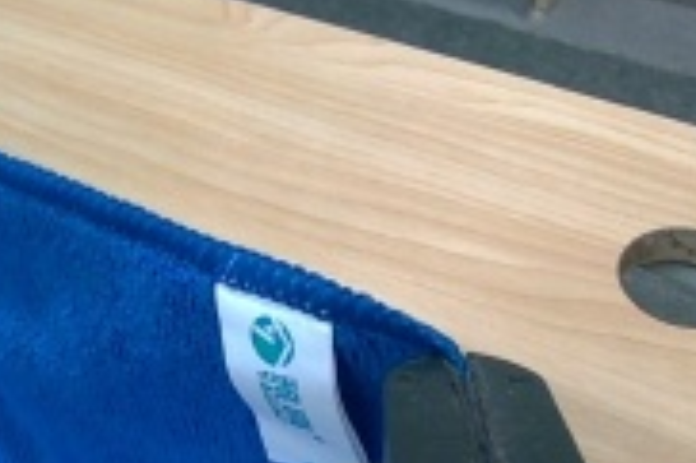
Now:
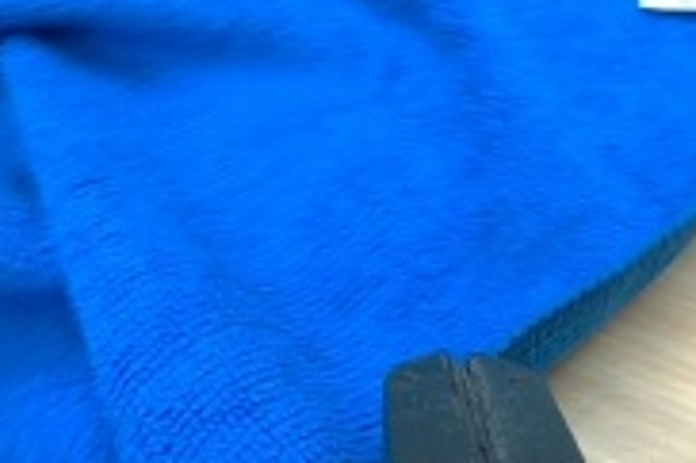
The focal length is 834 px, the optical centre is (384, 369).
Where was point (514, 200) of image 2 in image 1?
out of view
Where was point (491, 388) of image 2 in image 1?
on the gripper
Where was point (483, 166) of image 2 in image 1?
out of view
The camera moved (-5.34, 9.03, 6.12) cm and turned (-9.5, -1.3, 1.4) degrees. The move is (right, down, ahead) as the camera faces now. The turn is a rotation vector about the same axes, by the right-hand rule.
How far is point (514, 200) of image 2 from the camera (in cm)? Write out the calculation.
Same point in image 1: out of view, so can't triangulate
Estimated depth ≈ 15.4 cm
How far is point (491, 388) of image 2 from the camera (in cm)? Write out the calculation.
Same point in image 1: it moves with the camera, so can't triangulate
Estimated depth ≈ 9.4 cm
